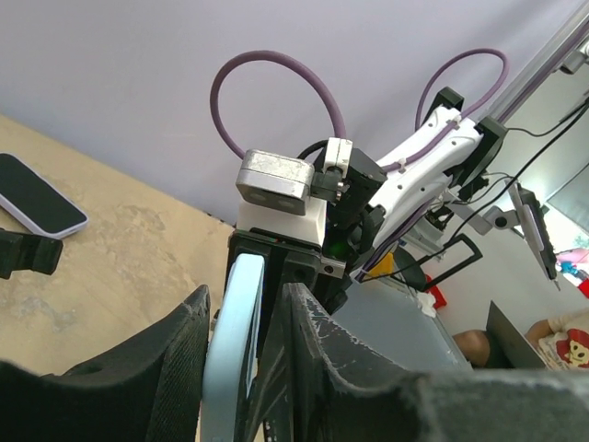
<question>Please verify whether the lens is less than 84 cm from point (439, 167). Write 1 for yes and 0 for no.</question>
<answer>1</answer>
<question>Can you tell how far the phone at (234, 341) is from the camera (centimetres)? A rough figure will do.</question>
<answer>13 cm</answer>
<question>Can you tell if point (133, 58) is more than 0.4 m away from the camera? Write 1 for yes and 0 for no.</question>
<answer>1</answer>
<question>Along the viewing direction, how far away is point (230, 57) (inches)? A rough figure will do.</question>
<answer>26 in</answer>
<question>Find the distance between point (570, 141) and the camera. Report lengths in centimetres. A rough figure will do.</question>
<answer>274 cm</answer>
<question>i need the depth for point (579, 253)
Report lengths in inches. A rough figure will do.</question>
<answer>105 in</answer>
